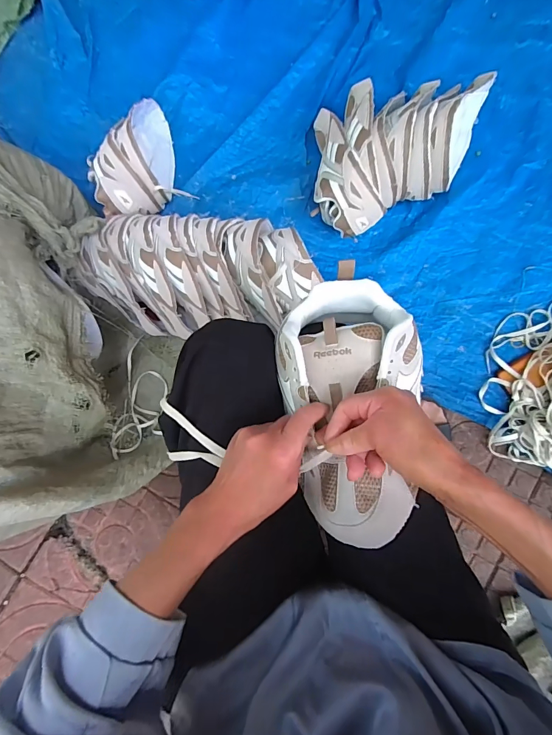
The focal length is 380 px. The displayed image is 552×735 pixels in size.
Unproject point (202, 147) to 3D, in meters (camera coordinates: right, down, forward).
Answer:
(-0.163, -0.490, 0.850)

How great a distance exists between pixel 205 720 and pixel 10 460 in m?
0.421

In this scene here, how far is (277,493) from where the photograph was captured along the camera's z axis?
30.4cm

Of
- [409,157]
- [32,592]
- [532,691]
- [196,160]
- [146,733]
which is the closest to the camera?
[146,733]

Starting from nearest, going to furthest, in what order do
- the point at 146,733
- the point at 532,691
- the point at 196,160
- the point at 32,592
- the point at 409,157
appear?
the point at 146,733 → the point at 532,691 → the point at 409,157 → the point at 32,592 → the point at 196,160

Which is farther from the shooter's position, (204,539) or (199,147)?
(199,147)

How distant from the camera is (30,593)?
0.727m

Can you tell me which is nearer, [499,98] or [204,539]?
[204,539]

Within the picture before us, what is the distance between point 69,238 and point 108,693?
24.60 inches

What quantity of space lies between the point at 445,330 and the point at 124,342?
643 mm

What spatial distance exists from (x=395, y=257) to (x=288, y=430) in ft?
1.824

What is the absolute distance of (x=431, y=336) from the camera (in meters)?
0.714

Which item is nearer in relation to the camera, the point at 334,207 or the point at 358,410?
the point at 358,410

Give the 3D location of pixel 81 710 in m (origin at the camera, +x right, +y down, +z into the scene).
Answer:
(-0.126, 0.221, 0.246)

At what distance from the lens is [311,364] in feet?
1.154

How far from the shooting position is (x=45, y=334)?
0.561 meters

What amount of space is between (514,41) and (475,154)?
0.256 metres

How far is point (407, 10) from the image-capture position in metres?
0.817

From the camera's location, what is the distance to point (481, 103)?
741 millimetres

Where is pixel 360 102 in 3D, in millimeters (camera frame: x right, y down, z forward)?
(149, -466, 671)

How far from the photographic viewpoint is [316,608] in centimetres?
34.7

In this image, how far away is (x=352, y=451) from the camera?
304 mm

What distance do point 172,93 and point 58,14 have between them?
1.320 ft
